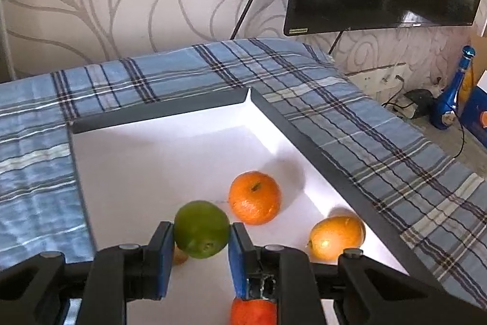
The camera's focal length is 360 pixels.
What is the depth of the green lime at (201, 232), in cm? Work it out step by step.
Physical size ≈ 2.5 cm
Edge pixels: (200, 200), (202, 259)
Size in the image = sqrt((202 - 200)^2 + (259 - 200)^2) = 59 px
Depth = focal length * physical size / size in the image = 360 * 2.5 / 59 = 15.3 cm
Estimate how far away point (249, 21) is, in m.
0.632
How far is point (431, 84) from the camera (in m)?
1.199
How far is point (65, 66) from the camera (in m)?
0.521
